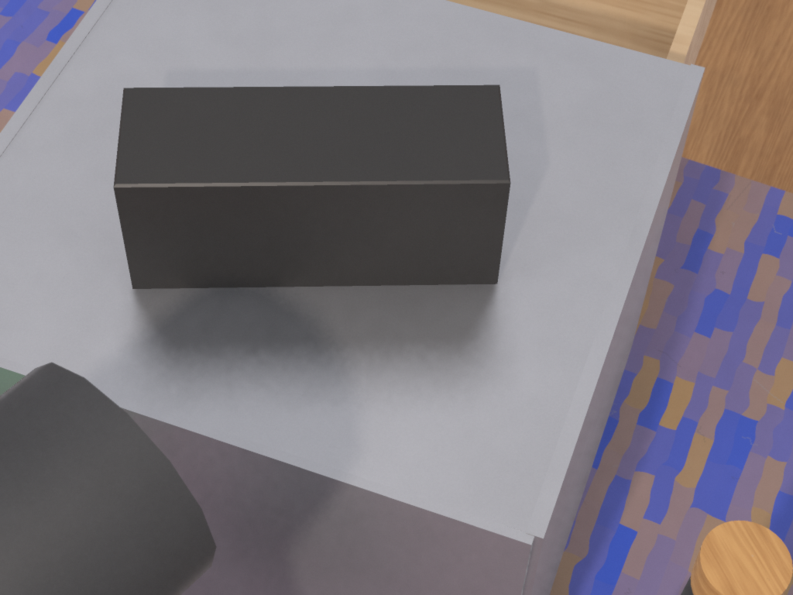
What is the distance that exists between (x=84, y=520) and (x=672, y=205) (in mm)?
607

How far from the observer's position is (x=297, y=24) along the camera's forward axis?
66.3 cm

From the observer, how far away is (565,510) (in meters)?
0.622

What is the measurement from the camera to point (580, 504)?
2.496 feet

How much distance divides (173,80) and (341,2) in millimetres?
87

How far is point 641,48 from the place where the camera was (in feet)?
2.632

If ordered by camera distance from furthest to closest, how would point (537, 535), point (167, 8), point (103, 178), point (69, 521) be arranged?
point (167, 8), point (103, 178), point (537, 535), point (69, 521)

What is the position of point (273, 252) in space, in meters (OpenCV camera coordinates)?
(-0.046, -0.017, 0.557)

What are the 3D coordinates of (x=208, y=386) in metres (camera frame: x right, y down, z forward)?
(-0.069, 0.032, 0.547)

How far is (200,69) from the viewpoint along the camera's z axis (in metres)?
0.644

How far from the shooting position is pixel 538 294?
0.576m

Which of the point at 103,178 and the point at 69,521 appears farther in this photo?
the point at 103,178

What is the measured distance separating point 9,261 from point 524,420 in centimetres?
20.8

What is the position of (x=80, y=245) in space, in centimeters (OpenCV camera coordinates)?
(-12.3, -2.0, 58.4)

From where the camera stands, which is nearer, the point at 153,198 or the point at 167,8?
the point at 153,198

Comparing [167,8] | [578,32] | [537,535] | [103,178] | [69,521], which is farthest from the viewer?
[578,32]

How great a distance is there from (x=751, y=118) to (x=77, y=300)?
4.994ft

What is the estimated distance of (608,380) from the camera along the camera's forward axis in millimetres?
647

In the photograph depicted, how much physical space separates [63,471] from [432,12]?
386 millimetres

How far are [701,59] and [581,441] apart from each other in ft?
5.041

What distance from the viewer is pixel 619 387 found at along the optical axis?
31.67 inches

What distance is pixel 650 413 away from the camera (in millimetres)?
795

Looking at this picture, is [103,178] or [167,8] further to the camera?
[167,8]
